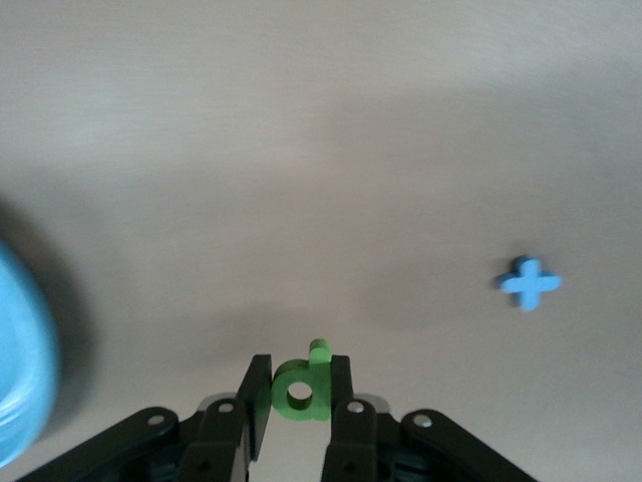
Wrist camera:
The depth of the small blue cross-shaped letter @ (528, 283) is 207 millimeters.
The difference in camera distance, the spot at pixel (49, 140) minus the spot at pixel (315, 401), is 48 millimeters.
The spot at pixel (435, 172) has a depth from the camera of 197 millimeters.
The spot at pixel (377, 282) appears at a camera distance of 217 millimeters.
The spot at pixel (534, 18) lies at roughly 175 millimeters from the camera.
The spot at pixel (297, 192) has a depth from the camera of 202 millimeters.
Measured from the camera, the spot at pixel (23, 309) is 199 millimeters away.
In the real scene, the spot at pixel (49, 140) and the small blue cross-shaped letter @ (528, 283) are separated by 261 millimeters, point to point.
